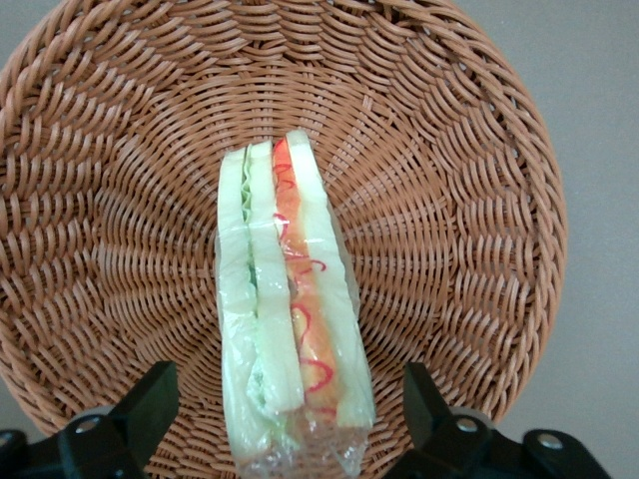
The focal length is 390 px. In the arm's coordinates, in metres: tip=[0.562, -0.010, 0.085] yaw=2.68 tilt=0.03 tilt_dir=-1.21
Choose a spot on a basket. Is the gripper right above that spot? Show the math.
Basket: at (127, 97)
Spot straight below the gripper: (293, 368)
Offset right in the image: about -0.091 m
Offset up in the image: about 0.124 m
Image right, in the arm's axes = (cos(yaw), sin(yaw)) = (cos(2.68), sin(2.68)) = (-0.895, 0.445)
Image up, in the arm's axes = (-sin(yaw), cos(yaw)) = (-0.445, -0.895)
Move = offset right * image right + offset up * image up = -0.091 * (-0.895, 0.445) + 0.124 * (-0.445, -0.895) = (0.026, -0.151) m
Goal = tip + move = (0.562, -0.010) + (0.026, -0.151) = (0.588, -0.161) m
Length of the move = sqrt(0.026^2 + (-0.151)^2) = 0.153 m
Lined up (within 0.02 m)? 0.153 >= 0.02, so no
